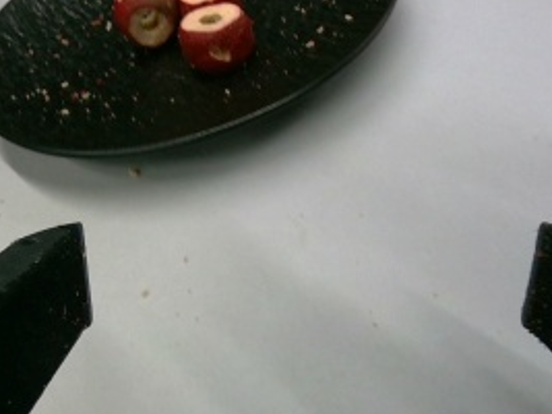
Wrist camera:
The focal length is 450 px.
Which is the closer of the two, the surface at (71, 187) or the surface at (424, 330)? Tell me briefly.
It's the surface at (424, 330).

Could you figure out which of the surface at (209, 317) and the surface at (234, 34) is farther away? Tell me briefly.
The surface at (234, 34).

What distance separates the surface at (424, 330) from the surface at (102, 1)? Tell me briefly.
I'd say 23.5 cm.

